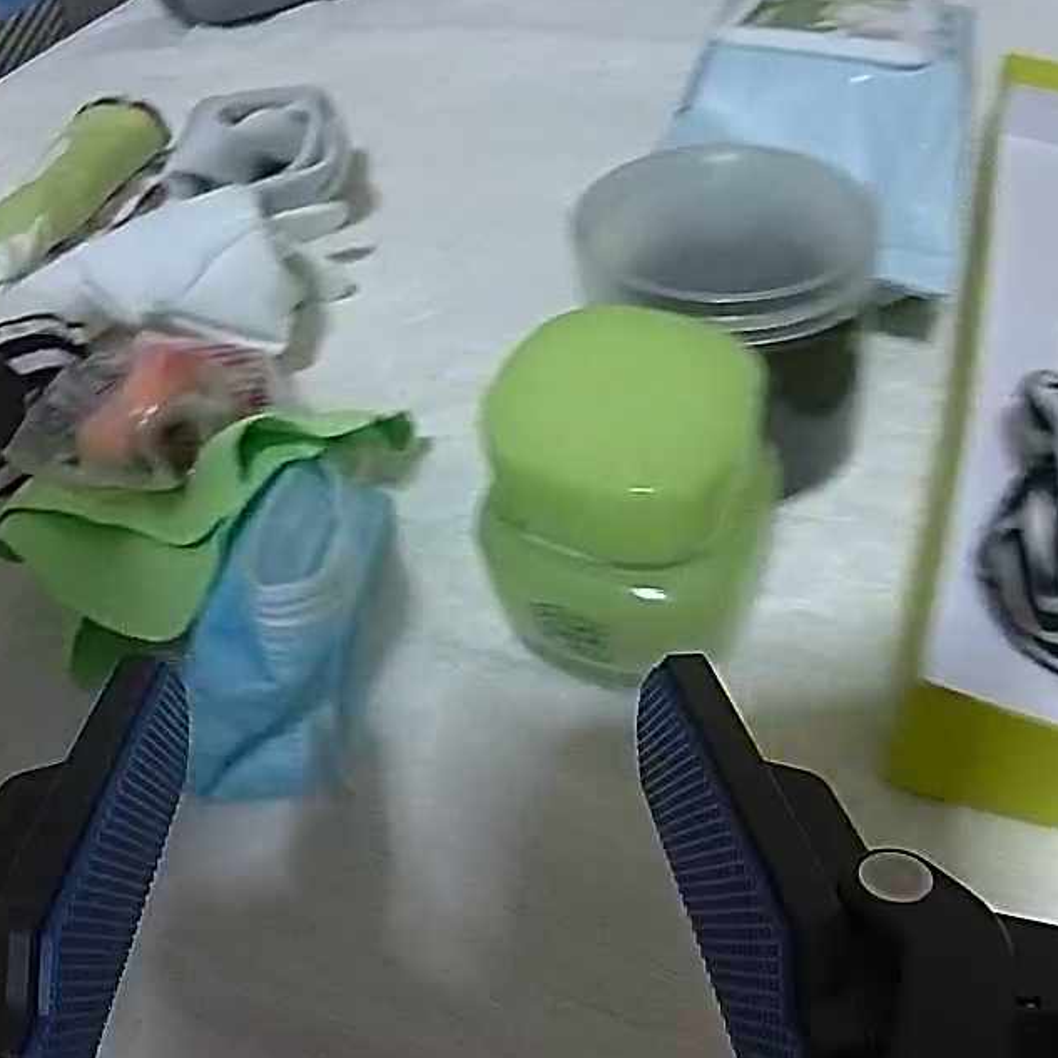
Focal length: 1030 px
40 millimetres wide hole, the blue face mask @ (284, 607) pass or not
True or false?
True.
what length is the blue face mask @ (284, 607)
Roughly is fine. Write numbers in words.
Sixty-nine millimetres.
